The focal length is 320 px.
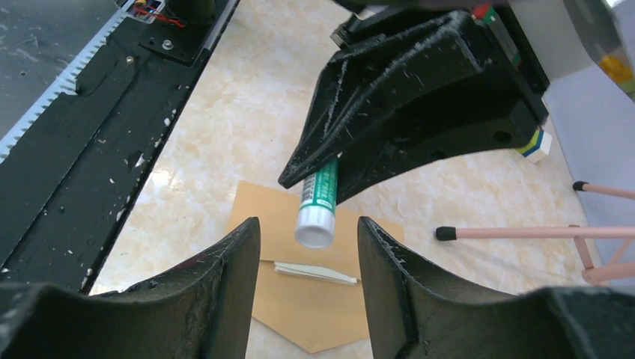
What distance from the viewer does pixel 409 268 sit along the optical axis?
8.8cm

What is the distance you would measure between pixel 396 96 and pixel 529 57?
54 millimetres

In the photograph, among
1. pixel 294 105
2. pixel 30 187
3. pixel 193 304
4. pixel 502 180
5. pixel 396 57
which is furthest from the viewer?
pixel 502 180

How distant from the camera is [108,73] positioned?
38.4 cm

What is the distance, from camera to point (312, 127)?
19.1 cm

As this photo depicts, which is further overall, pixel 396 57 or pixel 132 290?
pixel 396 57

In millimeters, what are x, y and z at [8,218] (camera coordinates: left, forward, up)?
(272, 282, -32)

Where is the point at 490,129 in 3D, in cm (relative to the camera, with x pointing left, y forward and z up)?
(-7.6, 14.1, 2.3)

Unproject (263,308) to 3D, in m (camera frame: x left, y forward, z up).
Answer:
(0.054, 0.321, -0.126)

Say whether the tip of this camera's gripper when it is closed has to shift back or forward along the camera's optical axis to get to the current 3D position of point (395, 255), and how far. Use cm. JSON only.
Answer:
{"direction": "back", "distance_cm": 5.1}

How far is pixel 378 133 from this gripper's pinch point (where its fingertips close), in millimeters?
74

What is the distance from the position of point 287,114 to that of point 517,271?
1.325 ft

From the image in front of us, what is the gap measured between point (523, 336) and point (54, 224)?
37.1cm

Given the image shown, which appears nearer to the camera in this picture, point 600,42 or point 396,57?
point 600,42

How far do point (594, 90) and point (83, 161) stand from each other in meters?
0.918

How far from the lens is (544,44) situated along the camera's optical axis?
12.5 cm

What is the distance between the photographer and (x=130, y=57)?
0.403 metres

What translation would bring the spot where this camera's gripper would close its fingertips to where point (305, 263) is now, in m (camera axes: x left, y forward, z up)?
(0.009, 0.208, -0.070)

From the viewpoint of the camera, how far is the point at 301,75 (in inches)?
20.02

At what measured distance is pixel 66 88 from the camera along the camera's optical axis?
0.358 meters

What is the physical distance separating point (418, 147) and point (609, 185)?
65.4 centimetres

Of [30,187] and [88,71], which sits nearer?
[30,187]

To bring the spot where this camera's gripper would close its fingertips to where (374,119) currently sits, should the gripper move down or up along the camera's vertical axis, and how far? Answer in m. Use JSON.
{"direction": "up", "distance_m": 0.050}

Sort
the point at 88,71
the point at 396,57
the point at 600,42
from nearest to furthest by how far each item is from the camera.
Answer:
the point at 600,42
the point at 396,57
the point at 88,71

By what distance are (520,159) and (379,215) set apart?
1.177 ft

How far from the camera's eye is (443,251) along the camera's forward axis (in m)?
0.437

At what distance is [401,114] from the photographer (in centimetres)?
17.8
